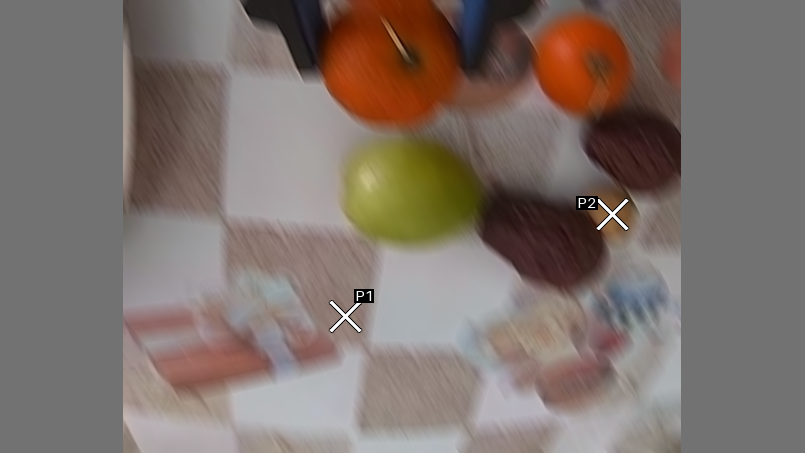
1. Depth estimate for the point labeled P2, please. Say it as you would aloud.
eighteen centimetres
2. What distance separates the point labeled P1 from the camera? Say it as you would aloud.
twenty-one centimetres
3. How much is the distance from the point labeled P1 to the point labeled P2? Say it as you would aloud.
thirteen centimetres
